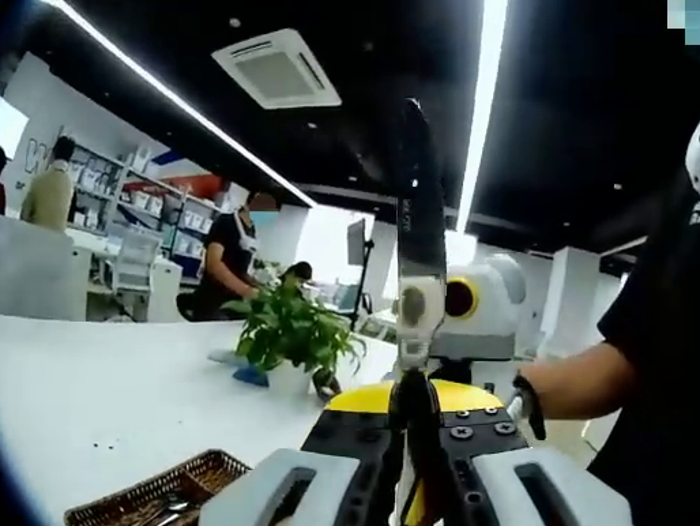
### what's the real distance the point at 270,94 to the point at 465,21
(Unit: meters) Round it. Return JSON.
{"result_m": 1.7}

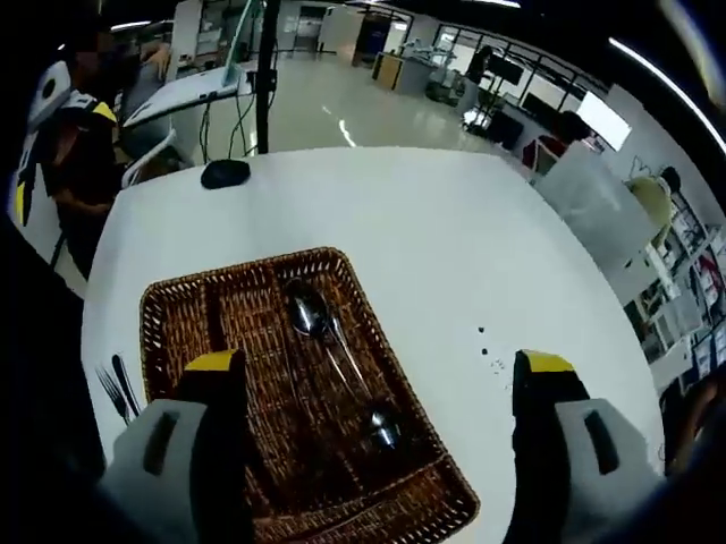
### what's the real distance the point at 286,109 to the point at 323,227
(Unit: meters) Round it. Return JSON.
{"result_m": 3.1}

